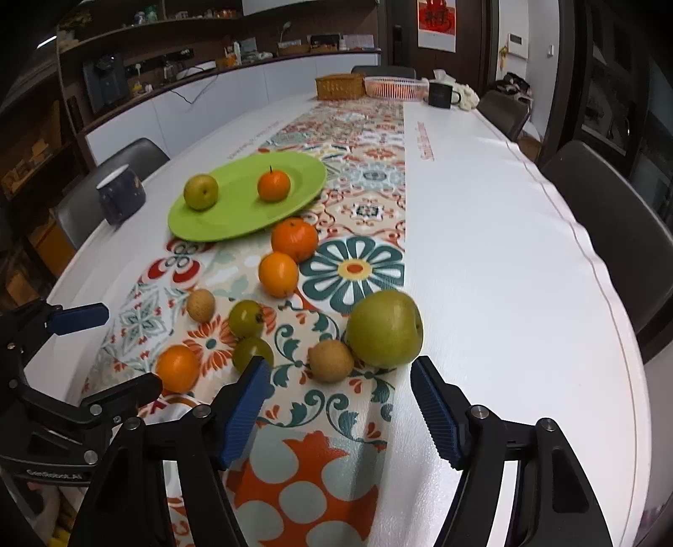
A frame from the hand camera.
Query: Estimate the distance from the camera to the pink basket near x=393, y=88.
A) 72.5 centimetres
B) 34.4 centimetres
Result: A
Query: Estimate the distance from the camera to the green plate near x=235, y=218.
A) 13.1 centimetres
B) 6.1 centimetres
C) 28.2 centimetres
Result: C
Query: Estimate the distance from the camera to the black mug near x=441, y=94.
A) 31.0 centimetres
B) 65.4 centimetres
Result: B
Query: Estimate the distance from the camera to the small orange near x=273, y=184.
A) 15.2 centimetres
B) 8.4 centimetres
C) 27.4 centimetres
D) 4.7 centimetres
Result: C
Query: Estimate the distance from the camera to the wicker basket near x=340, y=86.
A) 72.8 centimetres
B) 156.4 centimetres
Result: A
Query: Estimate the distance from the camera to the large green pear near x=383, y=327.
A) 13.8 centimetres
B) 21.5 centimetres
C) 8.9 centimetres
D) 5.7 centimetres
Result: A
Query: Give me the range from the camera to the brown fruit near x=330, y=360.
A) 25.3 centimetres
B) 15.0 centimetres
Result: B
